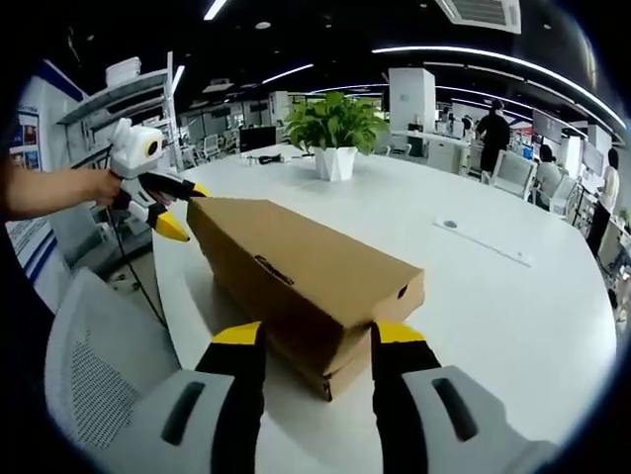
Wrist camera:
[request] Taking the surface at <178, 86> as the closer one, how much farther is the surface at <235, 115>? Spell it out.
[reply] Two hundred one centimetres
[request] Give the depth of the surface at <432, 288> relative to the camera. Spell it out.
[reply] Twenty-nine centimetres
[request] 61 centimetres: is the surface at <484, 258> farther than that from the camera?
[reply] No
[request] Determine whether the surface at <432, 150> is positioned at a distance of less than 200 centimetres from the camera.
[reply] No
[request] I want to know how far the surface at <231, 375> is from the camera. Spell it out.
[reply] Six centimetres
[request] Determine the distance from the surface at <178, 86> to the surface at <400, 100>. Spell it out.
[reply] Six hundred two centimetres
